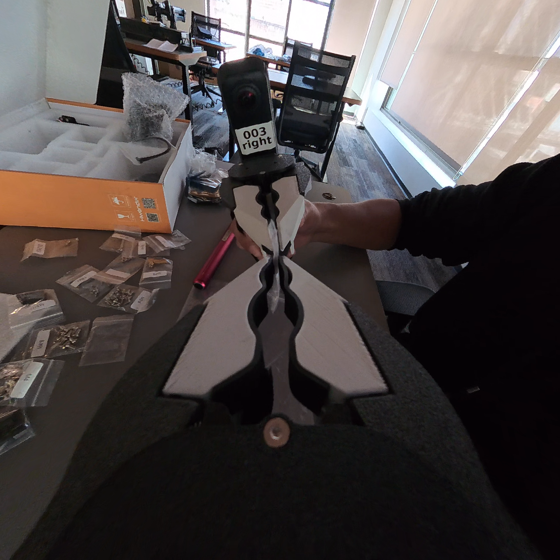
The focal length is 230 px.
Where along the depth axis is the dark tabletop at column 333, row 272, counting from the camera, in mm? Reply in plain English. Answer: That's 406 millimetres.
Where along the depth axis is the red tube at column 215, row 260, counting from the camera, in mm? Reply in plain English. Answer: That's 353 millimetres.
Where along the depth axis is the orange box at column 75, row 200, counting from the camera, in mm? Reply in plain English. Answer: That's 332 millimetres.
